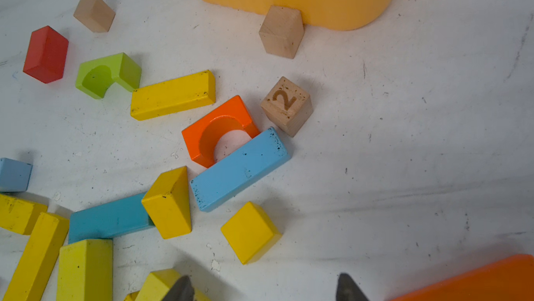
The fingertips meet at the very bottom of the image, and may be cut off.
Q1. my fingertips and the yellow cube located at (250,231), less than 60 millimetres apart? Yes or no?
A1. no

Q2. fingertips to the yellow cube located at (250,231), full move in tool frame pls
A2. left 9 millimetres, down 51 millimetres, forward 78 millimetres

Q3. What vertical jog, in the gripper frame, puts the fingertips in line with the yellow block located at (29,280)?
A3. down 132 millimetres

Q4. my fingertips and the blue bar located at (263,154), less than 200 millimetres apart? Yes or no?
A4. yes

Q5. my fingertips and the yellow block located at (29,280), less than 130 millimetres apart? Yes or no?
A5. no

